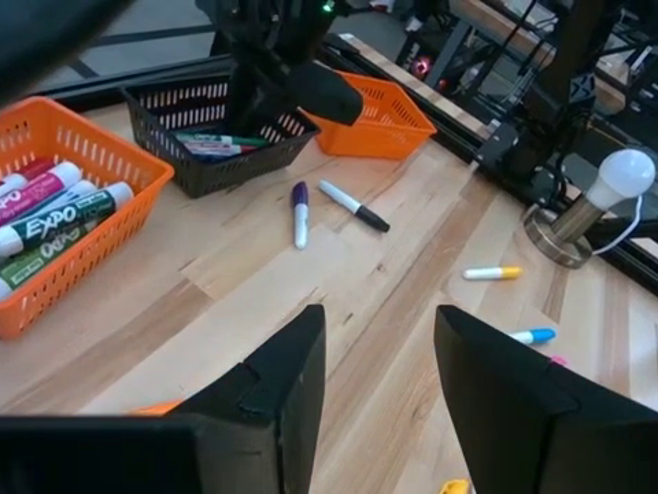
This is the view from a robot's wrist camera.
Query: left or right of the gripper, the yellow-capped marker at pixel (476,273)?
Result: Right
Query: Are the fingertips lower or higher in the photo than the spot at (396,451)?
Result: Higher
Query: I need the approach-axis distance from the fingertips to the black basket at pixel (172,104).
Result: 13.8 inches
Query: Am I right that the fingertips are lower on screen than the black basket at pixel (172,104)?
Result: Yes
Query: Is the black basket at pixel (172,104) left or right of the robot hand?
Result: Left
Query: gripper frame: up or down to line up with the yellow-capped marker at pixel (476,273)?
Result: Down
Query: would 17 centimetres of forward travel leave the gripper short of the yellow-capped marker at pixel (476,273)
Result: Yes
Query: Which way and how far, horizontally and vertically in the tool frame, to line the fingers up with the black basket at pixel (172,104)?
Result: Left 7.0 inches, then up 1.7 inches
